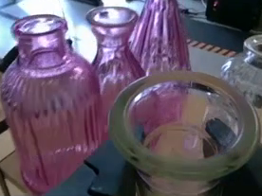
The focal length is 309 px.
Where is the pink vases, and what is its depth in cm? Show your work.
Position in the image: (49, 98)
Endpoints: (5, 112), (99, 90)
Span in pixels = √((99 - 5)² + (112 - 90)²) = 97 px
True span ≈ 5.6 cm
Depth = focal length × true span / span in pixels = 309 × 5.6 / 97 = 17.8 cm
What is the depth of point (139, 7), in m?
3.189
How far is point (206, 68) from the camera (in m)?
2.213
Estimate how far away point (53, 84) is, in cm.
17.1
